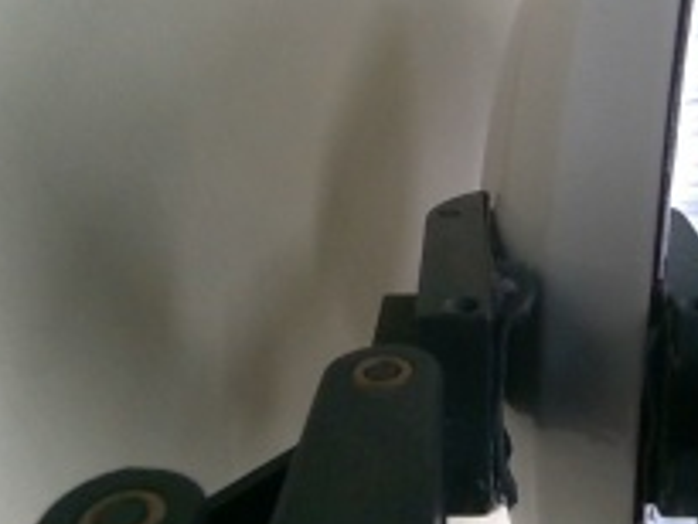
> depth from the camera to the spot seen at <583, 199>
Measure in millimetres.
75mm
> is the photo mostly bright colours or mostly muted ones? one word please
muted
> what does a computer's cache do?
it keeps recently or often used data close at hand so it can be reached faster.
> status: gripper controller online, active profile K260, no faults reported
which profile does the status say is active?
profile K260
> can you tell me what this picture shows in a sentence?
a black jointed gripper mechanism with brass-coloured rings at its pivots sits in front of a blurry, pale off-white surface, with a bright strip at the right edge.
